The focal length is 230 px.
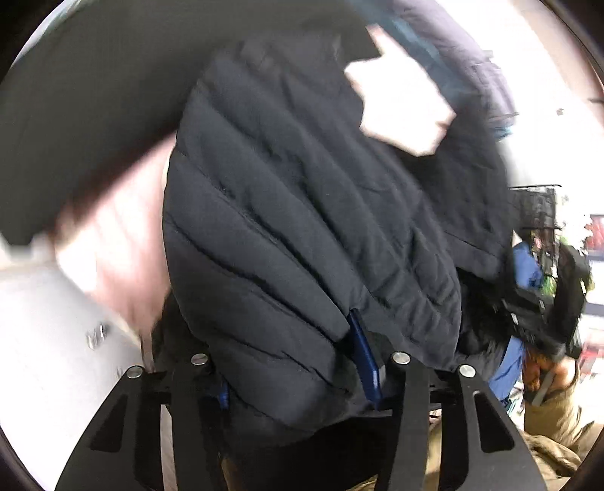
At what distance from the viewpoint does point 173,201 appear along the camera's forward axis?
0.095 meters

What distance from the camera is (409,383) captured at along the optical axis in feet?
0.205

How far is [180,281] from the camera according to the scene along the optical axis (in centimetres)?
9.4
